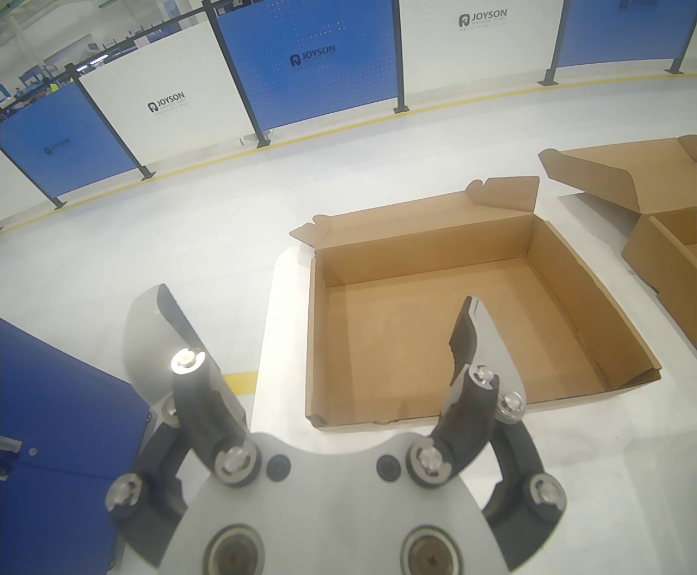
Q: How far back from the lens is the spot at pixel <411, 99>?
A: 2.67 m, roughly.
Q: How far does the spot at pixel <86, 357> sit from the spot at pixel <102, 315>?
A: Straight line: 0.32 m.
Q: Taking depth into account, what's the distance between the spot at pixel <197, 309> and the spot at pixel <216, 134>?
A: 2.31 m or so.
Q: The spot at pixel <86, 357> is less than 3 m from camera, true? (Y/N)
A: Y
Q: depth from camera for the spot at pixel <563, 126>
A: It's roughly 1.91 m from the lens.
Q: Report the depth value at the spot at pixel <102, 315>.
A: Close to 1.67 m.
